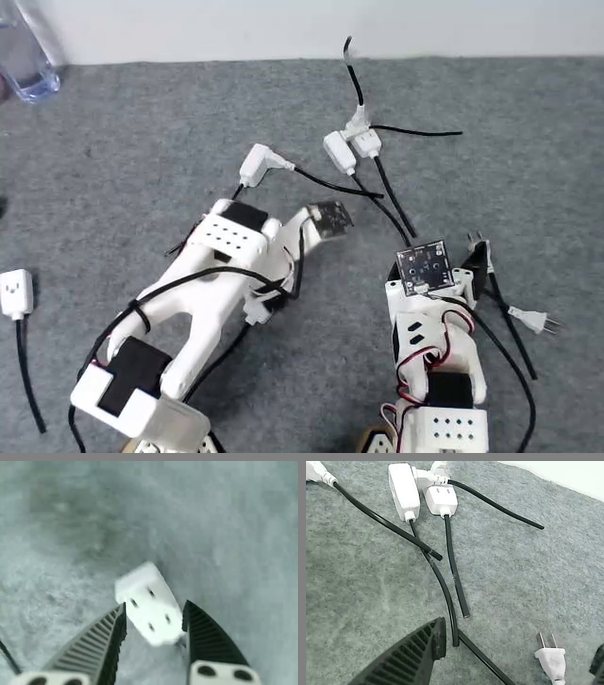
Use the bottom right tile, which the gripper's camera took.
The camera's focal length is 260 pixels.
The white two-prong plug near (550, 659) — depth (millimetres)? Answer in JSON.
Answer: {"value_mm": 189}
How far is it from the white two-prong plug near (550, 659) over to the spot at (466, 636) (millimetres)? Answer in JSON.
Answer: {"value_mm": 65}
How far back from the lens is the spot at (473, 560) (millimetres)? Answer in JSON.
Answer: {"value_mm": 243}
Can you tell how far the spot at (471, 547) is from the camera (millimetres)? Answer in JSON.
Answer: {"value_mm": 251}
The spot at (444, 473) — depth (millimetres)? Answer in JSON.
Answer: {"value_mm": 265}
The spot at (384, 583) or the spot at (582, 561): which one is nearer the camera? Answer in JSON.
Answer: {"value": "spot at (384, 583)"}
